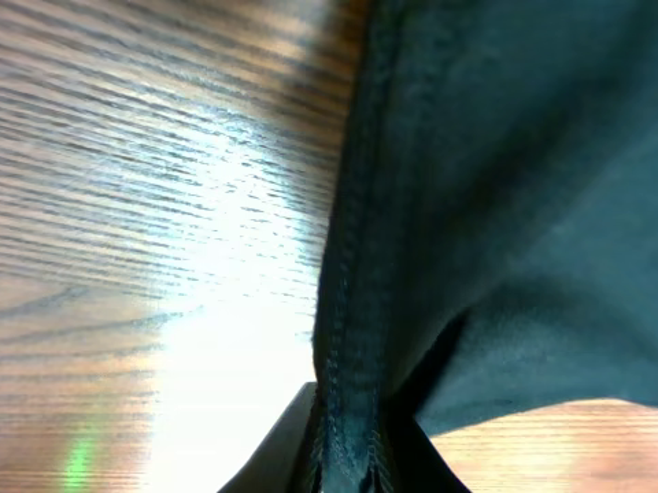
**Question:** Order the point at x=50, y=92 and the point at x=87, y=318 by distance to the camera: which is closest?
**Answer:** the point at x=50, y=92

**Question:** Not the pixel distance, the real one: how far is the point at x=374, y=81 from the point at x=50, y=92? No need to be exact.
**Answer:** approximately 6cm

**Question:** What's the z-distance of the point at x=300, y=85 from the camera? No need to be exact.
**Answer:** approximately 9cm

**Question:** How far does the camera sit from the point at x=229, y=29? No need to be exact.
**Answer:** approximately 8cm

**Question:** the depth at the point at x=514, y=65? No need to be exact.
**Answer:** approximately 9cm

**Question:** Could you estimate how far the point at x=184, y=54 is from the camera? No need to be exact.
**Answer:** approximately 8cm

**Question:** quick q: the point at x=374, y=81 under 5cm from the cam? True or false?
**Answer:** false

